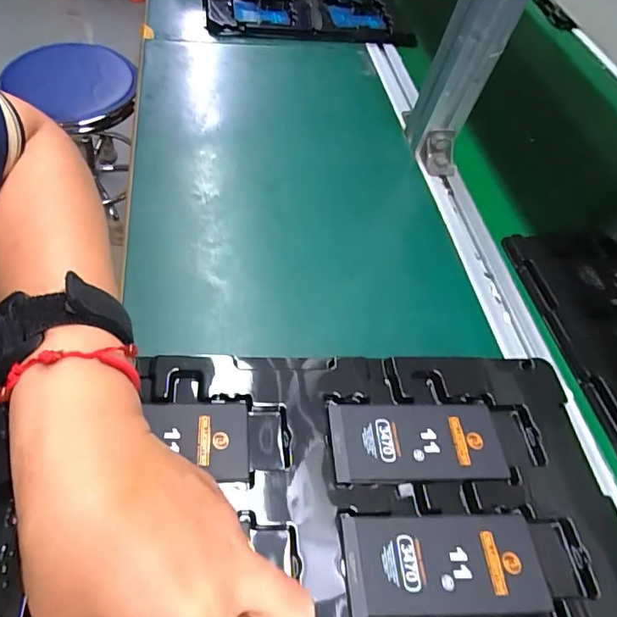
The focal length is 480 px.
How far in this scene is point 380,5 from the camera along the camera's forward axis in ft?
2.21

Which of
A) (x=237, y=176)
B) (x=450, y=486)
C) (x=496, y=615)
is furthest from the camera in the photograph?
(x=237, y=176)

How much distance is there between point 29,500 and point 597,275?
469 mm

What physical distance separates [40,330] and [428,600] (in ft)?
0.73

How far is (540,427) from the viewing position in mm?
317

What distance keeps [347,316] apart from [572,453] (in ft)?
0.57

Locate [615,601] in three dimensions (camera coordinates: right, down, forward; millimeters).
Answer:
(147, 140, 273)

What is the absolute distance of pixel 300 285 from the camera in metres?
0.41

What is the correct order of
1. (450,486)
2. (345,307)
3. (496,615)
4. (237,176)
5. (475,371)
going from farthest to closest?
(237,176) → (345,307) → (475,371) → (450,486) → (496,615)

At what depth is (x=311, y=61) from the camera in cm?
59.6

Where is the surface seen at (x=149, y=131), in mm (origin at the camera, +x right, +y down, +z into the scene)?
(-164, -183, 469)

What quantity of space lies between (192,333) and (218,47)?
410 mm

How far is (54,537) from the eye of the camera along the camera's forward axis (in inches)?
6.53

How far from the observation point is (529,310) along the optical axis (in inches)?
17.32

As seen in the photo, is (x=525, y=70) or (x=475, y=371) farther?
(x=525, y=70)

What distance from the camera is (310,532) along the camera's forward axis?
0.857 ft

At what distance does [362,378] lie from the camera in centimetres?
31.3

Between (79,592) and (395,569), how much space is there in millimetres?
157

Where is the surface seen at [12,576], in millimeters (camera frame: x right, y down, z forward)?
(-138, 124, 225)

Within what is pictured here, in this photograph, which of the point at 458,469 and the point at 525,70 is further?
the point at 525,70

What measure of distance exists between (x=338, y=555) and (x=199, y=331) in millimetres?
180

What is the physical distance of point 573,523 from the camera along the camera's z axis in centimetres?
28.8

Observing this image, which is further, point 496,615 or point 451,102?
point 451,102
